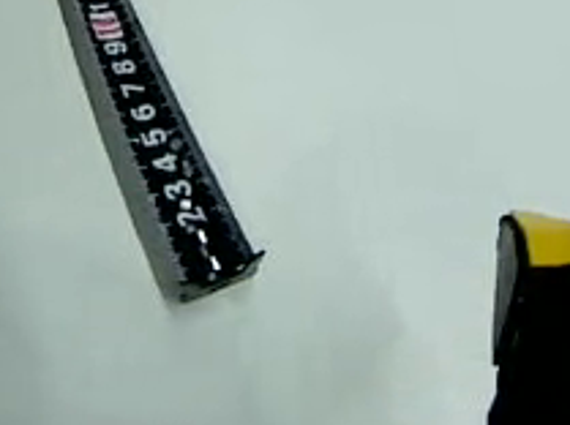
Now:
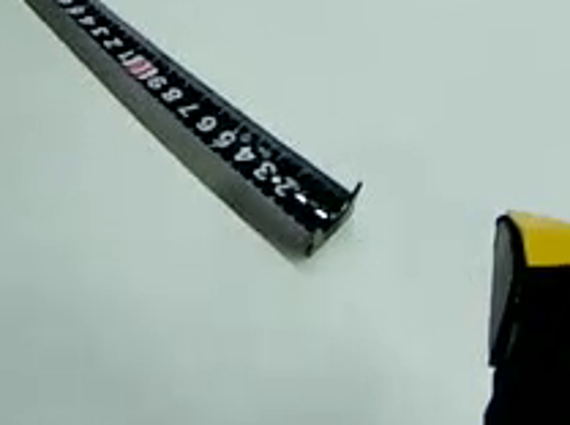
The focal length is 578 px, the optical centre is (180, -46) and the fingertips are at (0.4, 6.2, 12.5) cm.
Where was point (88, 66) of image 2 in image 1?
[61, 9]
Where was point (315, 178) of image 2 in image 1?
[224, 220]
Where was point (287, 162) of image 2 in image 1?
[205, 189]
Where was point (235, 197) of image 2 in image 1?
[137, 210]
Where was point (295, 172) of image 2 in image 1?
[208, 206]
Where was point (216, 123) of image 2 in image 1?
[154, 116]
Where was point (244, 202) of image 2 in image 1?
[142, 220]
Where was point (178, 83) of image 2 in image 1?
[136, 55]
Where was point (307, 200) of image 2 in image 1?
[207, 243]
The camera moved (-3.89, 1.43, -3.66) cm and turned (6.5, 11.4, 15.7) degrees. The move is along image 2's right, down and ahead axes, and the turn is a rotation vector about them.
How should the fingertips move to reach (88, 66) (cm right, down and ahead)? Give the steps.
Same point in image 1: (61, 9)
Lens distortion: small
Without the rotation = (61, 9) rotated by (-6.5, -11.4, -15.7) degrees = (-37, 131)
Shift in x = -37 − 88 = -125 px
Pixels from centre = -37 − 180 = -217 px
Depth = (focal length × move right − pixels from centre × move ahead) / shift = (578 × (-3.89) − (-217) × (-3.66)) / (-125) = (-2248.42 − 794.22) / (-125) = -3042.64 / (-125) = 24.3 cm
Right of the camera ≈ -4.0 cm
Down from the camera ≈ 4.8 cm
Offset = (right, down, depth) − fingertips = (-4.0, 4.8, 24.3) − (0.4, 6.2, 12.5) = (-4.4, -1.4, 11.8) cm
Would closing now pinch that exact spot? no
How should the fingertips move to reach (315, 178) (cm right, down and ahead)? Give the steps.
Same point in image 1: (224, 220)
Lens distortion: noticeable, but triangulation still works here
Without the rotation = (224, 220) rotated by (-6.5, -11.4, -15.7) degrees = (193, 293)
Shift in x = 193 − 315 = -122 px
Pixels from centre = 193 − 180 = 13 px
Depth = (focal length × move right − pixels from centre × move ahead) / shift = (578 × (-3.89) − 13 × (-3.66)) / (-122) = (-2248.42 − (-47.58)) / (-122) = -2200.84 / (-122) = 18.0 cm
Right of the camera ≈ 4.5 cm
Down from the camera ≈ 7.5 cm
Offset = (right, down, depth) − fingertips = (4.5, 7.5, 18.0) − (0.4, 6.2, 12.5) = (4.1, 1.3, 5.5) cm
Would closing now pinch that exact spot? no
